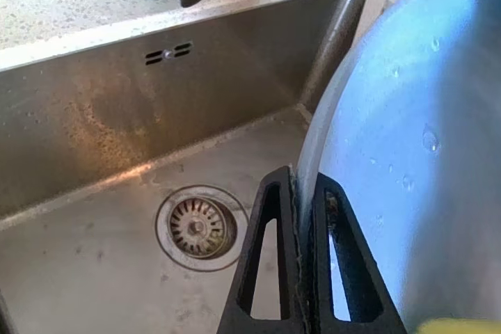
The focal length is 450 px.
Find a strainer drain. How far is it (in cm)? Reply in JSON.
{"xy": [202, 216], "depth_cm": 55.0}
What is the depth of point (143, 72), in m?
0.41
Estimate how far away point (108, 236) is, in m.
0.51
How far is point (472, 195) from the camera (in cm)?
24.3
